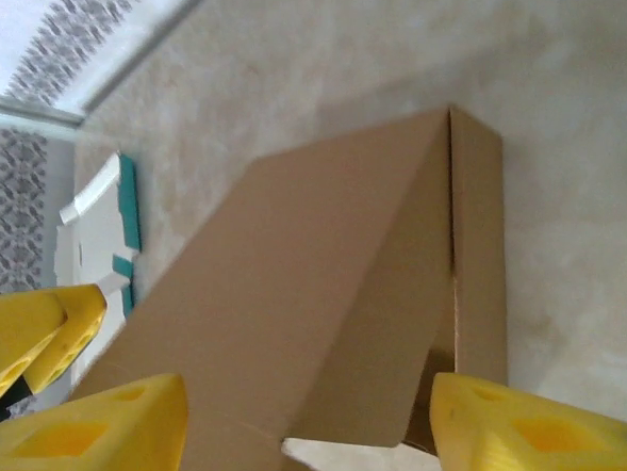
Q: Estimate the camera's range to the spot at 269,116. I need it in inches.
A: 13.9 in
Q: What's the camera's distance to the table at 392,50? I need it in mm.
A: 270 mm
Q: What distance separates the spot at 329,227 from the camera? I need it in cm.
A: 17.3 cm
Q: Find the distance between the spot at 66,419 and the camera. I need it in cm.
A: 7.0 cm
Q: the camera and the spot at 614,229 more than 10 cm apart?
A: Yes
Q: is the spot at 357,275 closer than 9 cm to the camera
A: No
